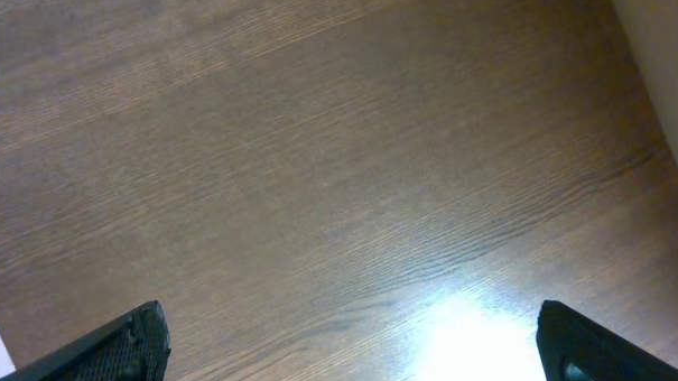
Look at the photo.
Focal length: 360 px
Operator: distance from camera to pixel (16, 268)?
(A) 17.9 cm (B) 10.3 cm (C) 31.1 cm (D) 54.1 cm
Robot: C
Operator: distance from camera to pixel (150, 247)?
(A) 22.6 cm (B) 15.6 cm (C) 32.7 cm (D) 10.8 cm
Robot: C
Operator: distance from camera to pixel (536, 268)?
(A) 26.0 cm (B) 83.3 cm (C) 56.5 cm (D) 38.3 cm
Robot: D
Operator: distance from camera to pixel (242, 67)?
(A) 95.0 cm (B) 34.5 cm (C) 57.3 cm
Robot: B
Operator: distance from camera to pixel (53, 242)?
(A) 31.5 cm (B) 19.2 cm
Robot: A
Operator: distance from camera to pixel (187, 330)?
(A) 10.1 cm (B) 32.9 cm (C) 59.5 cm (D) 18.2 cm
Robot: B
